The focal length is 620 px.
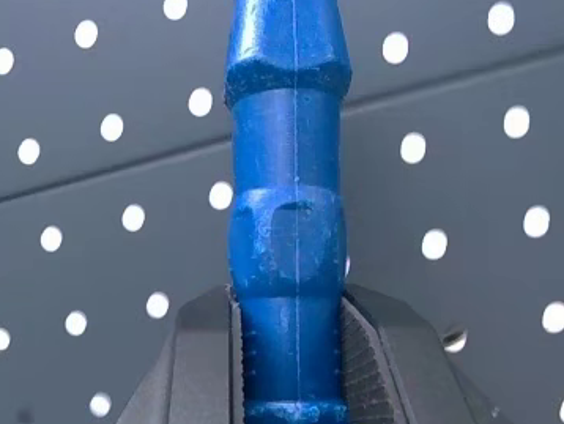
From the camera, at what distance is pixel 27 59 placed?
0.514 ft

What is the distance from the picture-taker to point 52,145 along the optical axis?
157 millimetres

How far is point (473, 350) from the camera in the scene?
145 millimetres

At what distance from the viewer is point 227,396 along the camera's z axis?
6.6cm

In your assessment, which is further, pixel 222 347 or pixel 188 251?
pixel 188 251

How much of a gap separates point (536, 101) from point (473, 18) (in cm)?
2.3

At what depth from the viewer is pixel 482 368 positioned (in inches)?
5.73

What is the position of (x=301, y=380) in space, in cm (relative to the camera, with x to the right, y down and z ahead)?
(0.3, 2.3, 8.5)

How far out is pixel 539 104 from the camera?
0.464ft

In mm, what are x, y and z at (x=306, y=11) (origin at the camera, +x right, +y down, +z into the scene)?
(4, -30, 96)

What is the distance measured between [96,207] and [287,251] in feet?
0.267

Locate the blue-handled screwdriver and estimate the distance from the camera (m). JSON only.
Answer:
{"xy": [287, 213], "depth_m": 0.090}

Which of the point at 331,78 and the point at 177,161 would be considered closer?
the point at 331,78

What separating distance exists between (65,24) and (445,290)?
0.113 metres

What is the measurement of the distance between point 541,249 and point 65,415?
12.3cm

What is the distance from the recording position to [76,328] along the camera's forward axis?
15.5cm

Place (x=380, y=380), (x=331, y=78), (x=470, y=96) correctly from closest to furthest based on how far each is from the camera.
(x=380, y=380) → (x=331, y=78) → (x=470, y=96)

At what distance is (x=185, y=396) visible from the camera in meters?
0.066
